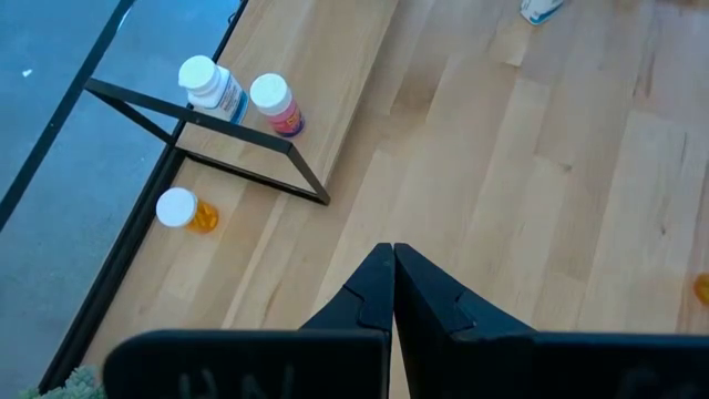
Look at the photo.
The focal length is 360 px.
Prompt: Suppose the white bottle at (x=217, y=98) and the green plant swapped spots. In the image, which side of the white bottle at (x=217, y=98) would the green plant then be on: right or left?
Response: Right.

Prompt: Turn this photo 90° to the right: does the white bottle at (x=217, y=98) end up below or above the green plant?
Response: Below.

